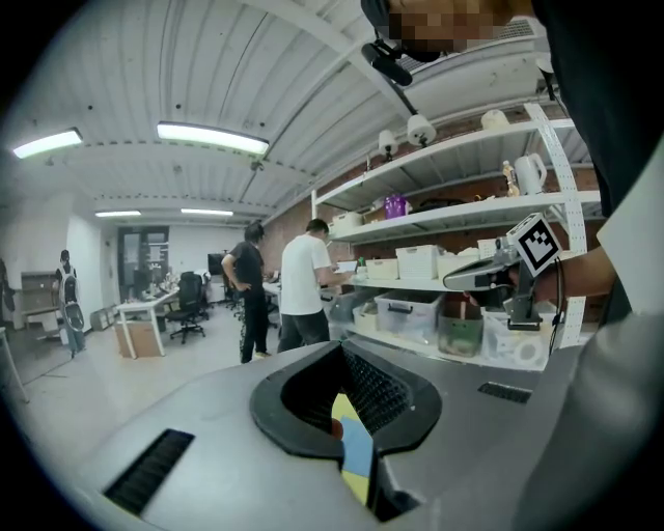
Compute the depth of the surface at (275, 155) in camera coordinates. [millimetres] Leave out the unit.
2127
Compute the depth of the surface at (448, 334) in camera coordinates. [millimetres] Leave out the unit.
754
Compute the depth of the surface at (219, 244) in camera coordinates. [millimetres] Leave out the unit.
4518
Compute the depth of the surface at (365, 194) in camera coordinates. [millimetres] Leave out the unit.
1548
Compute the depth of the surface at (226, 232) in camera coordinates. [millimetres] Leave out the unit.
4697
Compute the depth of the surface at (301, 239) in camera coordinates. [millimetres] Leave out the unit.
1206
